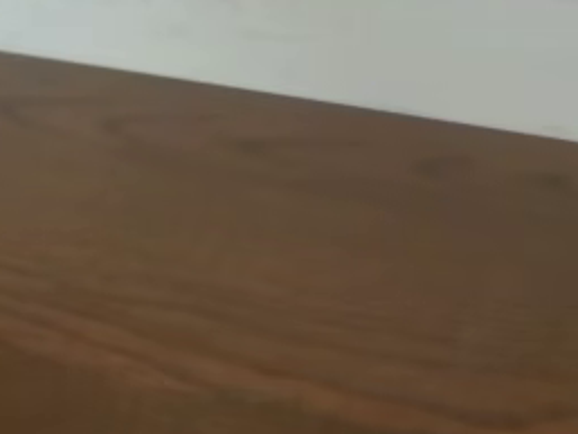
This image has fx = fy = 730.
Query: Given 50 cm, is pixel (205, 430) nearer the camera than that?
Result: yes
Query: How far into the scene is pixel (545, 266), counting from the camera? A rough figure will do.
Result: about 44 cm
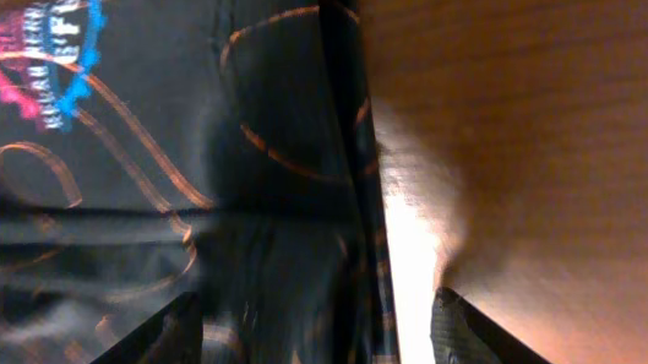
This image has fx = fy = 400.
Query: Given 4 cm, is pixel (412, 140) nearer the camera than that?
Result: no
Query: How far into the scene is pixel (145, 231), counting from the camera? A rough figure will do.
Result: about 11 cm
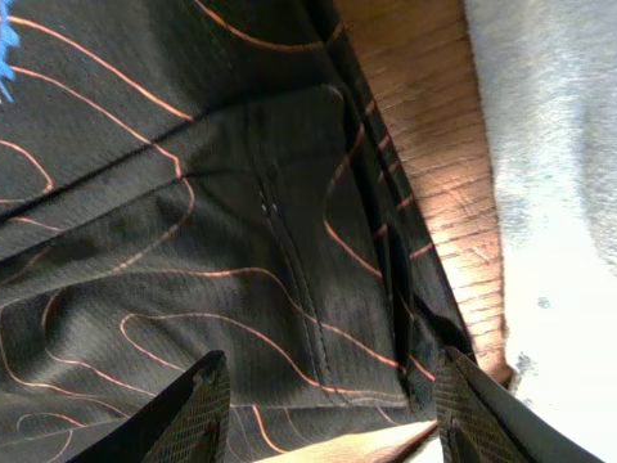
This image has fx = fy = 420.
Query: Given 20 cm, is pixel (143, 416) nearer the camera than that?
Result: yes
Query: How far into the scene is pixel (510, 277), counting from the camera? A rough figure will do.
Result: about 11 cm
